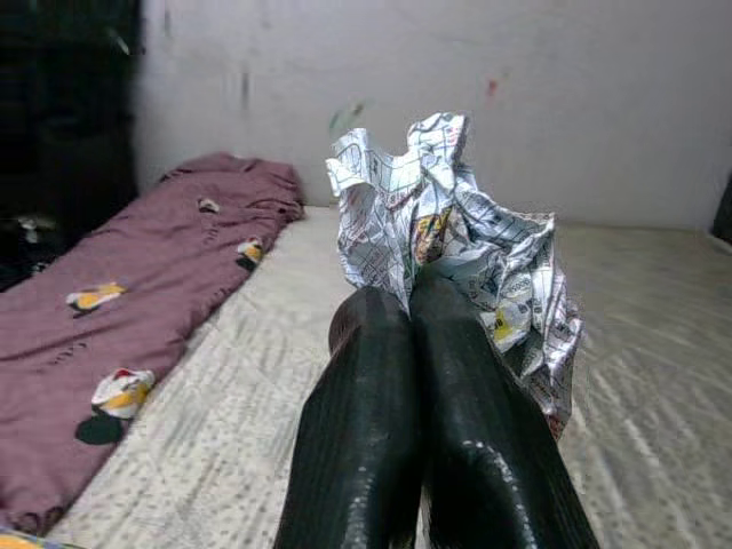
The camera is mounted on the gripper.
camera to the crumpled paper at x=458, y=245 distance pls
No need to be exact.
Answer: 12 cm.
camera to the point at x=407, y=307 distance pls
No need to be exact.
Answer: 10 cm.
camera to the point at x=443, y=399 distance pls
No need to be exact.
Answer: 6 cm.
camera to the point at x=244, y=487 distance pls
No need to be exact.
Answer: 55 cm.
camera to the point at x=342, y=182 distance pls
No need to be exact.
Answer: 11 cm.
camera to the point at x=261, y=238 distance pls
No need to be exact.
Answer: 116 cm.
